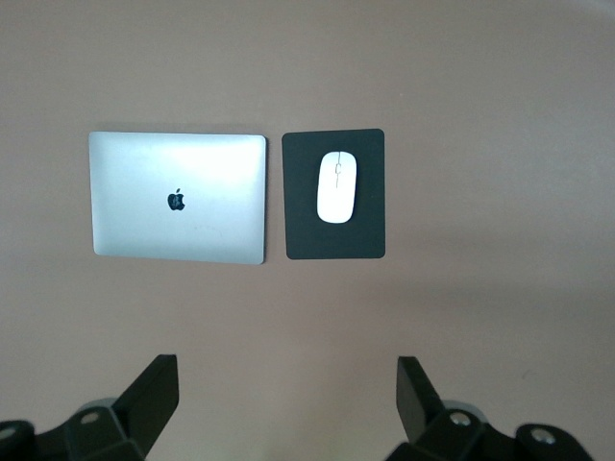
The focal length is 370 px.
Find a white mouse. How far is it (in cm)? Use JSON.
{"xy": [338, 165], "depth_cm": 58.7}
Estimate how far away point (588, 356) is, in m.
0.61
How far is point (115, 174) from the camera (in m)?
0.63
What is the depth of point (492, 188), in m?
0.59
